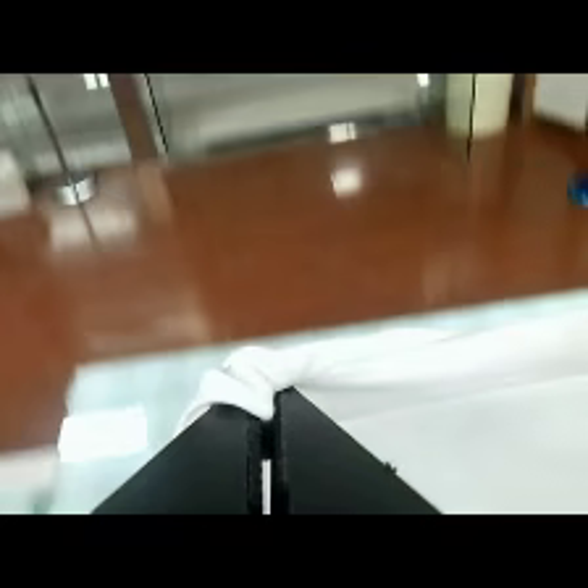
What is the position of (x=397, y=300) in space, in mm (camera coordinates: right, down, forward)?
(197, -6, 1005)

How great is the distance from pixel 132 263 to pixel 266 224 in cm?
26.9

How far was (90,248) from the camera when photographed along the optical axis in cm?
126.2

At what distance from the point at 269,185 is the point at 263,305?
407mm

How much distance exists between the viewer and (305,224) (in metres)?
1.22

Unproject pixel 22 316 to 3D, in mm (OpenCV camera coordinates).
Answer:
(-445, 21, 1114)

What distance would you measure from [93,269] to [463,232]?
0.69m

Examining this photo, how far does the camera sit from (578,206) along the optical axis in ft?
3.72

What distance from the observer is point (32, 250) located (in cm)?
128.9

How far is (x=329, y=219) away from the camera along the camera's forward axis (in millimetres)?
1221

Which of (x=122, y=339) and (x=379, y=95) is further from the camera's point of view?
(x=379, y=95)

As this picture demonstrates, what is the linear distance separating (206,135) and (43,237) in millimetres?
500

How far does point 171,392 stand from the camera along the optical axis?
2.965 ft

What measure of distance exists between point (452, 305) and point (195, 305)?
420mm

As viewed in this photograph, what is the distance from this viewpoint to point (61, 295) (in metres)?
1.15

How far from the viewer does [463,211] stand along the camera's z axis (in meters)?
1.18

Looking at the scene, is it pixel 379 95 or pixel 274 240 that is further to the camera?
pixel 379 95

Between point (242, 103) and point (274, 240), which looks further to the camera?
point (242, 103)

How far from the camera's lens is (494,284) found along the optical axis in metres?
1.00

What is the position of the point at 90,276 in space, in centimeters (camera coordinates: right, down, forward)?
(-34.4, -5.1, 118.1)

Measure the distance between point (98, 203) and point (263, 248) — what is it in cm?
45.2
